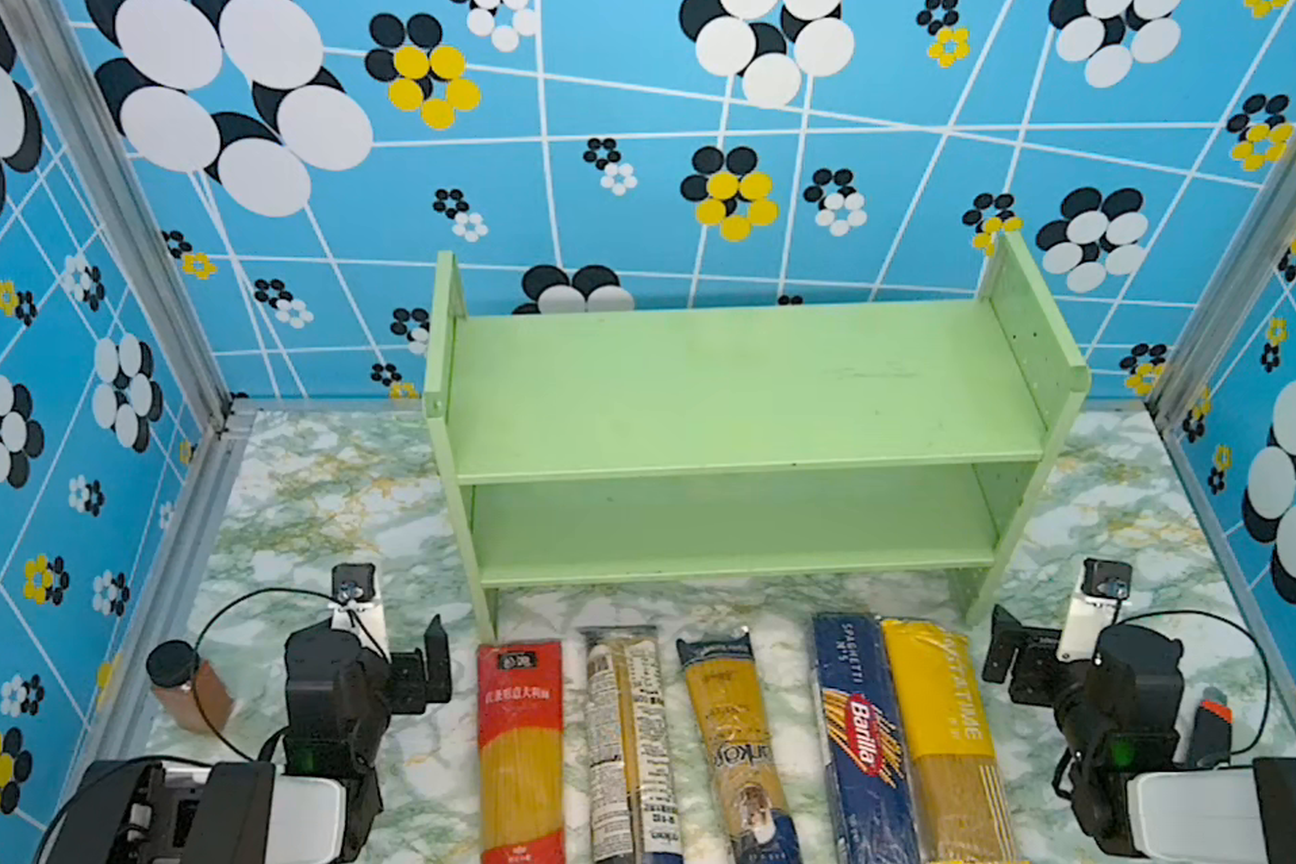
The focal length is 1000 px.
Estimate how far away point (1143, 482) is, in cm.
114.7
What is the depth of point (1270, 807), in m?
0.511
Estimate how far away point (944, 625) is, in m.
1.015
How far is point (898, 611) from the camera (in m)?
1.028
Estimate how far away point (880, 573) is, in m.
1.066
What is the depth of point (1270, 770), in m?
0.512
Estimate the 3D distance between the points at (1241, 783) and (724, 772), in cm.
42.9
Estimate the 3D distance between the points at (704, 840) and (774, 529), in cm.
29.0
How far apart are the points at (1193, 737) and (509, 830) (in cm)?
64.6
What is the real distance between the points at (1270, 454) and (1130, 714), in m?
0.526
